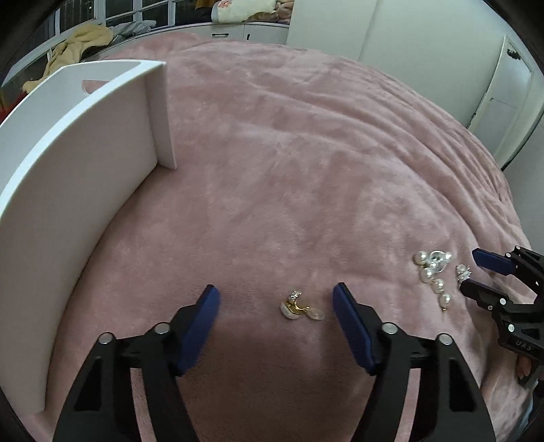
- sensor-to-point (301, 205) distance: 0.147 metres.
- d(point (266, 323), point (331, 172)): 0.128 metres.
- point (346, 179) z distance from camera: 0.164 metres.
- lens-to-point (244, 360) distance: 0.096 metres.
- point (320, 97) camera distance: 0.246 metres.
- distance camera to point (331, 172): 0.166 metres.
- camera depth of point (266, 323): 0.108 metres.
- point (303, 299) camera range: 0.117 metres.
